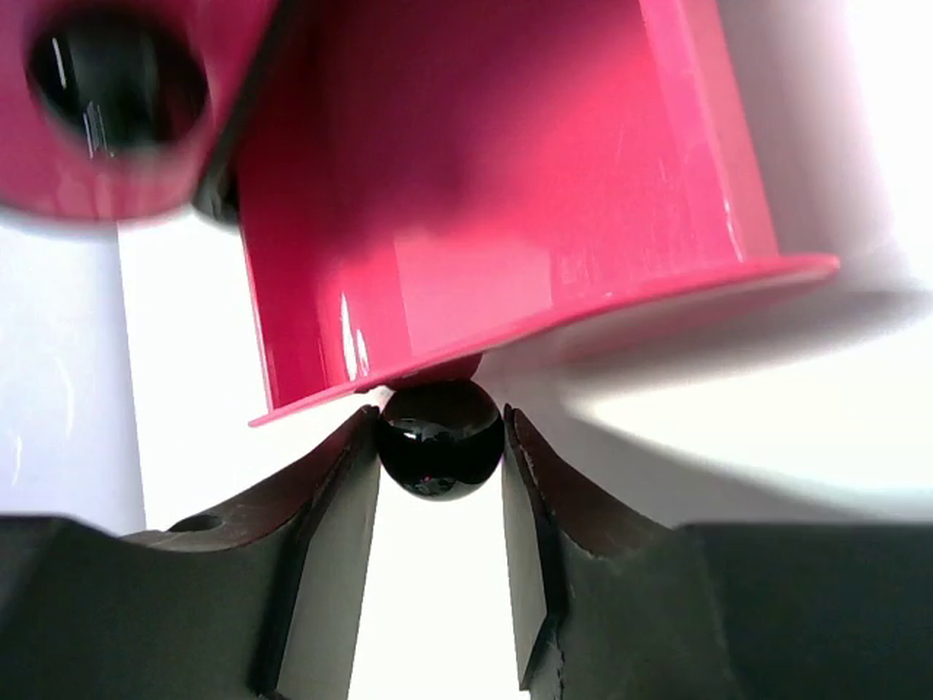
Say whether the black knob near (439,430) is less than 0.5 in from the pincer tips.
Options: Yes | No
No
